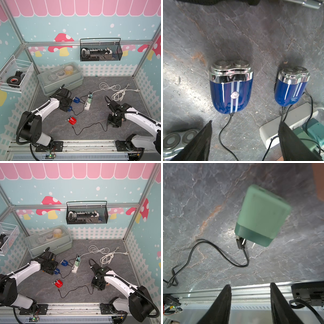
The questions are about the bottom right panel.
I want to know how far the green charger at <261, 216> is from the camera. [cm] 7.9 cm
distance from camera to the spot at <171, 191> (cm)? 11.1 cm
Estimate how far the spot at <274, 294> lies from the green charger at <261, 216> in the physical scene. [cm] 6.7 cm
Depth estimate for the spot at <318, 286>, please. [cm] 15.1 cm
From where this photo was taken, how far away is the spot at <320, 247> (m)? 0.114 m
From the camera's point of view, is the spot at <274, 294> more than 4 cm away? yes
